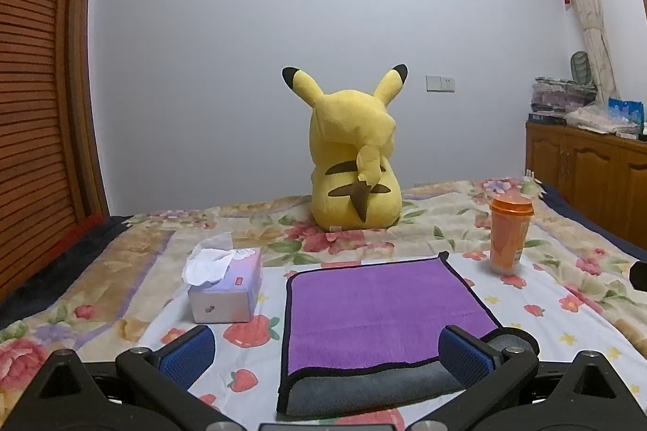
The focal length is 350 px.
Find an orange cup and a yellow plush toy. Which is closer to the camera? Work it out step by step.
Orange cup: pixel (511, 210), depth ≈ 53.4 cm
Yellow plush toy: pixel (355, 186), depth ≈ 81.3 cm
Compare the depths: 53.4 < 81.3
Closer: orange cup
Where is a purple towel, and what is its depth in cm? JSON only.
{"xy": [353, 321], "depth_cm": 47.9}
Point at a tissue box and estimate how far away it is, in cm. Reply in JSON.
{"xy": [231, 300], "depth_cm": 48.0}
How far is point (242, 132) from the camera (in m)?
1.73
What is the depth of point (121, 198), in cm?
178.8
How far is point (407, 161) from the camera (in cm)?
188.0
